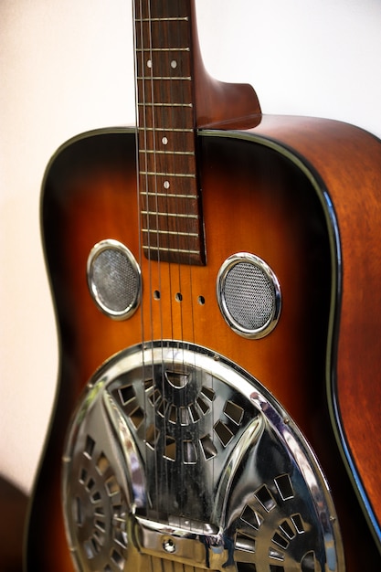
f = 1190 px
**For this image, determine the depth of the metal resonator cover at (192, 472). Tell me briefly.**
It's 87.7 cm away.

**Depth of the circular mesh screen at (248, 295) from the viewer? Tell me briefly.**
Roughly 83.2 cm from the viewpoint.

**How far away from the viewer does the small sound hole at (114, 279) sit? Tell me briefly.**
It's roughly 91.2 cm from the lens.

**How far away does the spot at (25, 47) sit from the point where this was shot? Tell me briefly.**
Depth: 108.8 cm.

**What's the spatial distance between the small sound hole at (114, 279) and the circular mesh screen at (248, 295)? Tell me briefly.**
Estimated: 12.8 cm.

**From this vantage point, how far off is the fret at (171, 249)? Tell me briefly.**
The fret at (171, 249) sits about 86.4 cm away.

